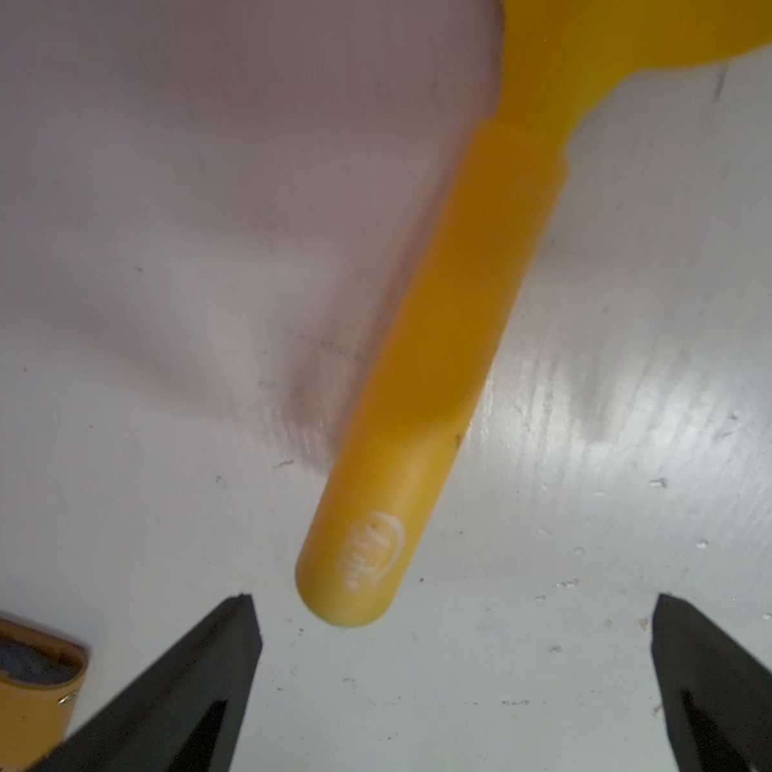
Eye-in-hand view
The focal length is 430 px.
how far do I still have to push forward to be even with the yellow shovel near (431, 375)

0.4 inches

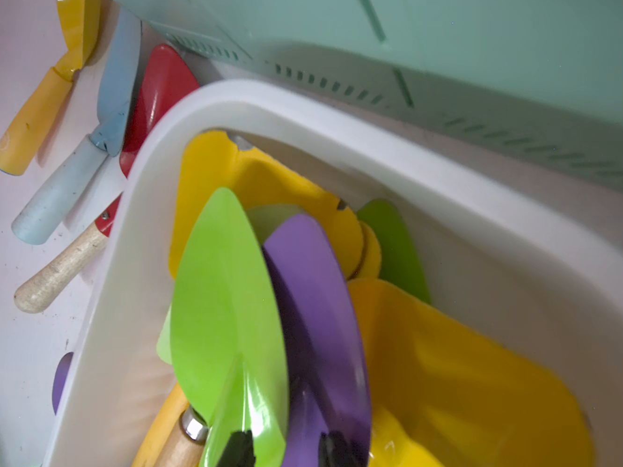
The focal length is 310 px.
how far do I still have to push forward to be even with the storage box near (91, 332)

1.9 inches

